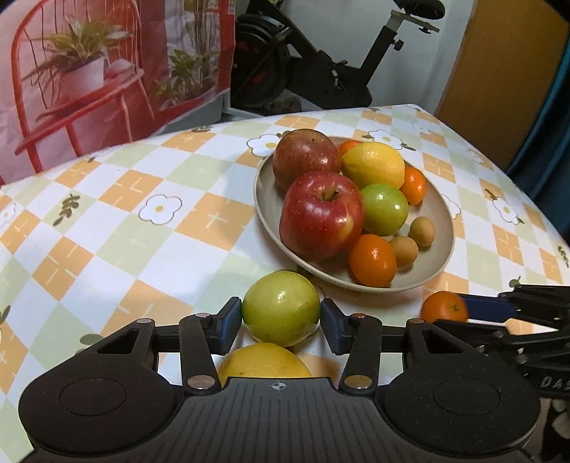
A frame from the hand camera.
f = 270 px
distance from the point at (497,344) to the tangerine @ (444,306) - 4.9 cm
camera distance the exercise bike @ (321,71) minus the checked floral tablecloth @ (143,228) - 73.2 cm
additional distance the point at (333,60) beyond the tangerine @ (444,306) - 97.4 cm
